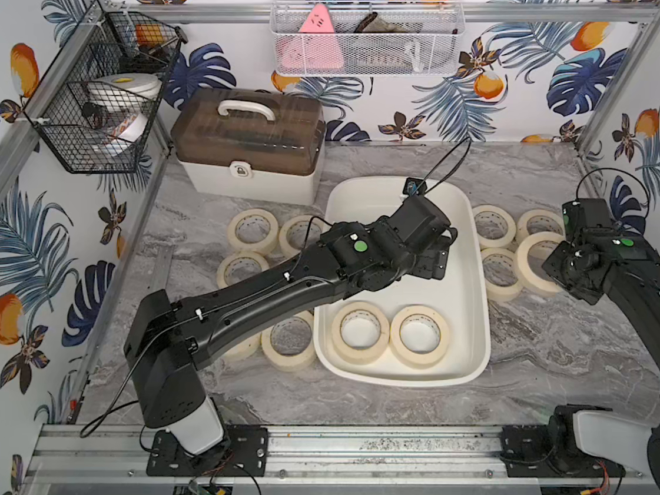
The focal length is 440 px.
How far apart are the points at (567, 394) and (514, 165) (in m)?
0.583
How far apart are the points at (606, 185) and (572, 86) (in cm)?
28.5
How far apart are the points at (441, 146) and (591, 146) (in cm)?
42.2
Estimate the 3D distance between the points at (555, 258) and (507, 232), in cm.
24.0
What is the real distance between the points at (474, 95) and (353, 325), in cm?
65.5
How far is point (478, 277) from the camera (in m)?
0.880
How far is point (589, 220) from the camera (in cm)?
66.1
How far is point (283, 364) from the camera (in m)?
0.835
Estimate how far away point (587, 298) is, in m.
0.740
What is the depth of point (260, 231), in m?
1.049
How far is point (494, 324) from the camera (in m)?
0.911
